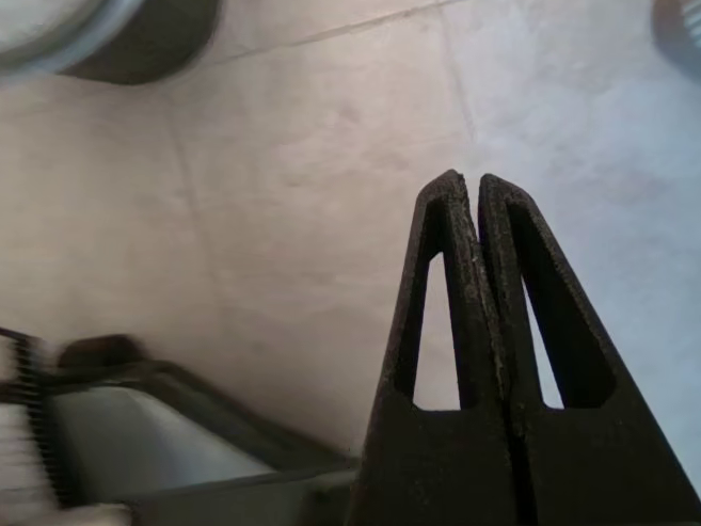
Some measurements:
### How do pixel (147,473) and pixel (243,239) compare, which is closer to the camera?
Pixel (147,473).

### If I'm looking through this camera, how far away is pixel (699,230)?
27.3 inches.

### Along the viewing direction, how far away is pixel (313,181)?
28.9 inches.

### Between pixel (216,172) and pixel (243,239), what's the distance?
3.0 inches.

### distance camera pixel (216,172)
29.2 inches.

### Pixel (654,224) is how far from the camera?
27.4 inches.

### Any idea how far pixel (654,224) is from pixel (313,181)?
14.4 inches.

